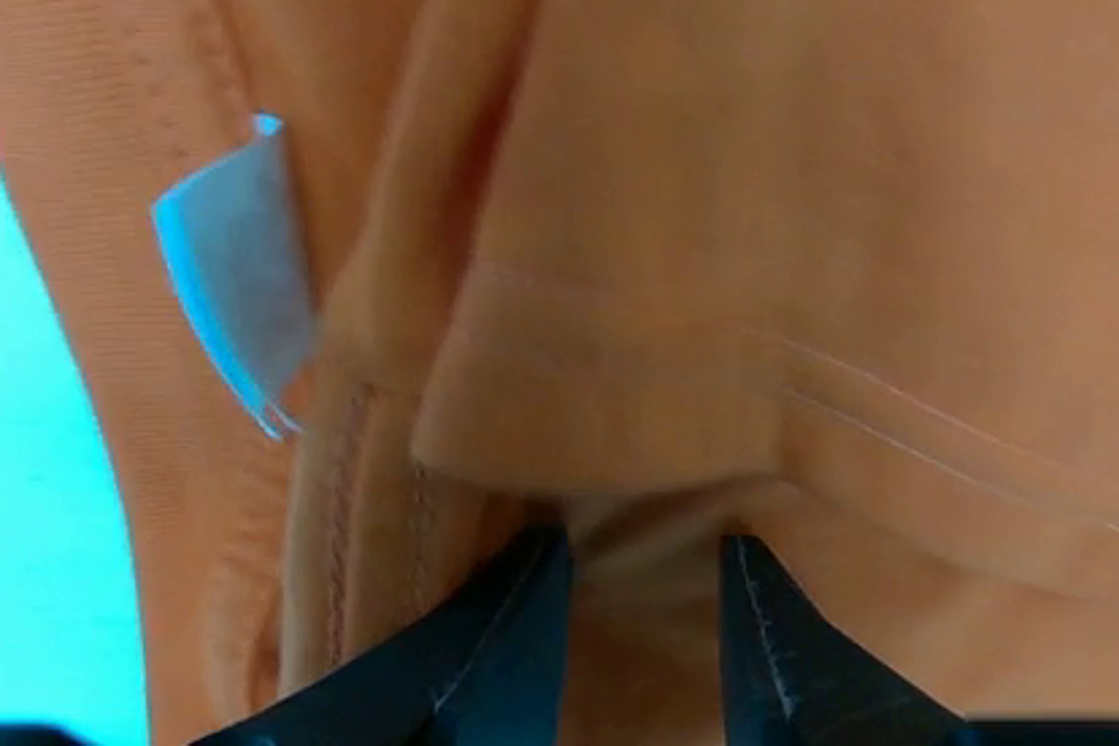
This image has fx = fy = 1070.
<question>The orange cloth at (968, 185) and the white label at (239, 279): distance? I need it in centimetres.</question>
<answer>8</answer>
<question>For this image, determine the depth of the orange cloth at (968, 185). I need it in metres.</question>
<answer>0.12</answer>
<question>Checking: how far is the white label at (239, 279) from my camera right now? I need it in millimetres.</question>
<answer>121</answer>
